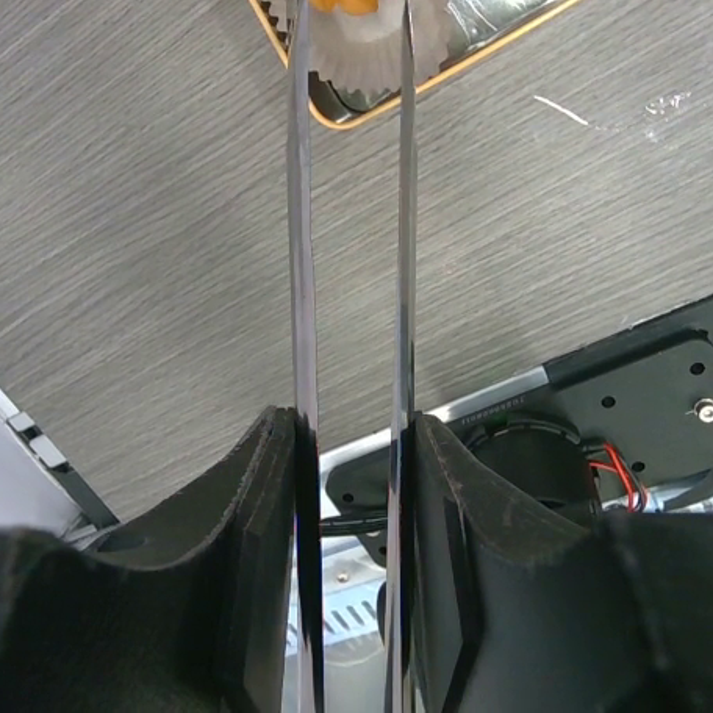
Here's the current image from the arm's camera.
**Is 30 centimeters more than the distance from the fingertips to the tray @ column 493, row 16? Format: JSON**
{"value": true}

